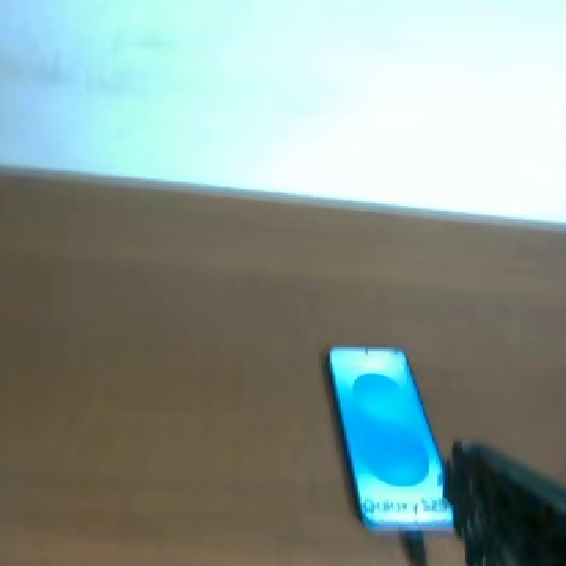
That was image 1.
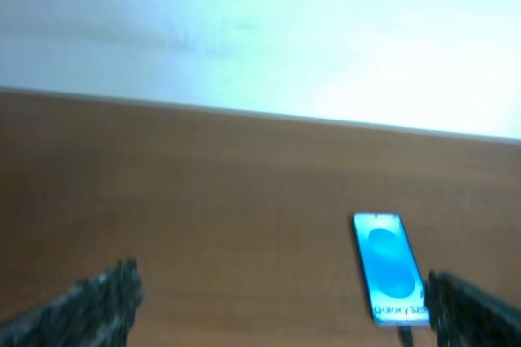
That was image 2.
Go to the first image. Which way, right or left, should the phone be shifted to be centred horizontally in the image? Left.
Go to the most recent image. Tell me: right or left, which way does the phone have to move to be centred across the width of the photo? Left.
